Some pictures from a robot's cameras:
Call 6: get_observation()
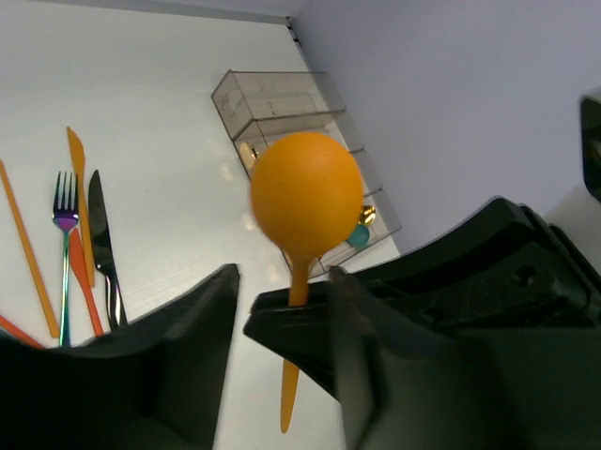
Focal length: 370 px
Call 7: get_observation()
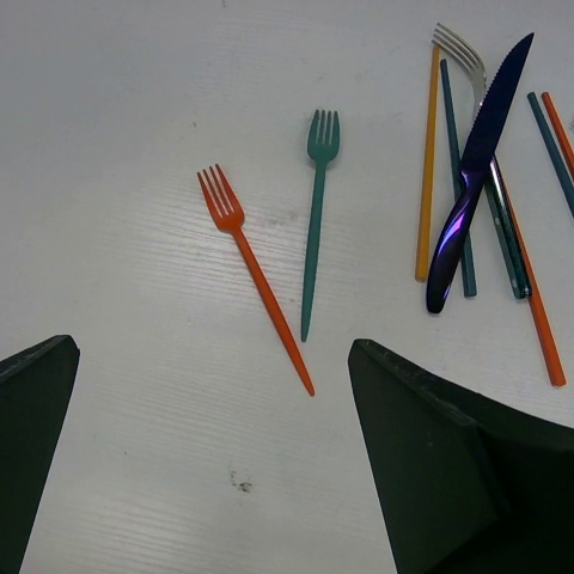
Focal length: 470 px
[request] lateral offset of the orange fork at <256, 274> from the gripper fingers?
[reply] right by 0.024 m
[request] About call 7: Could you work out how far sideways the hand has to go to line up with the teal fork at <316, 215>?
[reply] right by 0.067 m
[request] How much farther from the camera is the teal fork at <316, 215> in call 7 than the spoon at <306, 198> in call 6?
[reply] 0.216 m
